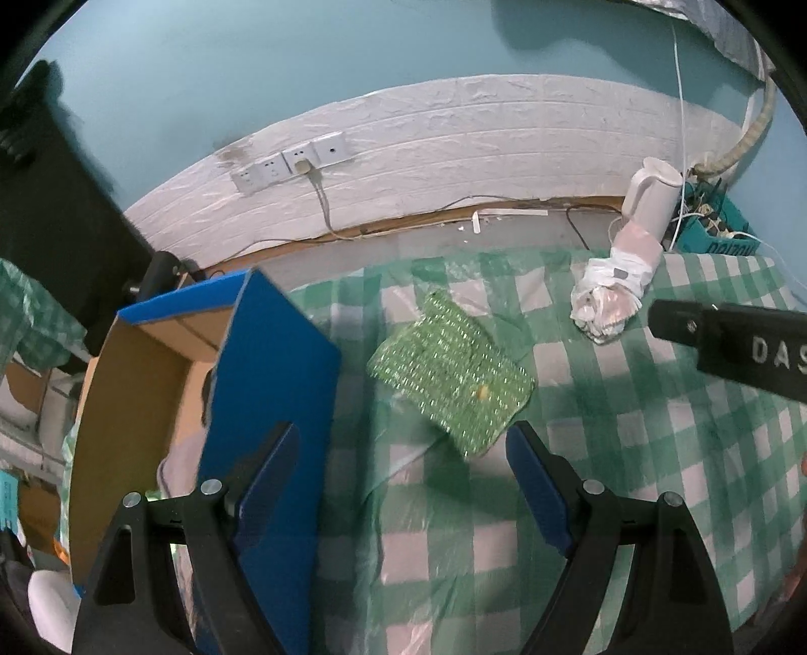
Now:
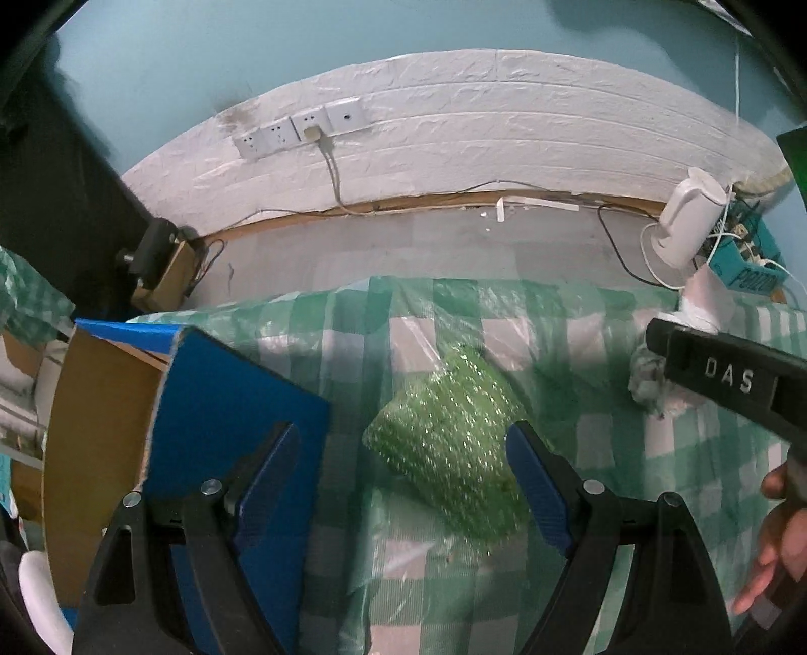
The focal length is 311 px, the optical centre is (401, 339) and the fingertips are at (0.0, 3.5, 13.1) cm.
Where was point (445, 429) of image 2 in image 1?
[427, 354]
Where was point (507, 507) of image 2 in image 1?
[482, 410]
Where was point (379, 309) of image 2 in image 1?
[372, 287]
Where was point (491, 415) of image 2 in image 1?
[460, 340]
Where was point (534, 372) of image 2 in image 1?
[493, 316]
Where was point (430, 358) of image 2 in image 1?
[413, 312]
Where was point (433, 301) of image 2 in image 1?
[412, 274]
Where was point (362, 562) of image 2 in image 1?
[372, 471]
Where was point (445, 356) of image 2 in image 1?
[423, 308]
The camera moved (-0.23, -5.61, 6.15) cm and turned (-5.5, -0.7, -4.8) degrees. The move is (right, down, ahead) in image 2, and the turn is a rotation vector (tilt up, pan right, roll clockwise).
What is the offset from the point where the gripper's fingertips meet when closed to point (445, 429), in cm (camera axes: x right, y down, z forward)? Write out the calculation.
In image 1: (427, 354)
Lens distortion: small
Corrected for the turn = (427, 354) rotated by (5.5, 0.7, 4.8) degrees = (431, 326)
Parallax in y = 326 - 429 = -103 px
Pixels from centre = 326 - 339 = -13 px
Depth = (focal length * move down - pixels from centre * move ahead) / parallax = (311 * (-5.61) - (-13) * 6.15) / (-103) = (-1744.71 - (-79.95)) / (-103) = -1664.76 / (-103) = 16.2 cm
Right of the camera ~ 2.4 cm
Down from the camera ~ 4.8 cm
From the fingertips = (right, down, depth) - fingertips = (2.4, 4.8, 16.2) - (0.0, 3.5, 13.1) = (2.4, 1.3, 3.1) cm
Would closing now pinch that exact spot? no
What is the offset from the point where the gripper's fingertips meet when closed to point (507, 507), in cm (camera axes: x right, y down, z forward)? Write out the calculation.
In image 1: (482, 410)
Lens distortion: too large to triangulate
Estimated depth ~ 14.2 cm
Right of the camera ~ 5.7 cm
Down from the camera ~ 9.0 cm
From the fingertips = (right, down, depth) - fingertips = (5.7, 9.0, 14.2) - (0.0, 3.5, 13.1) = (5.7, 5.5, 1.1) cm
Would closing now pinch that exact spot? no
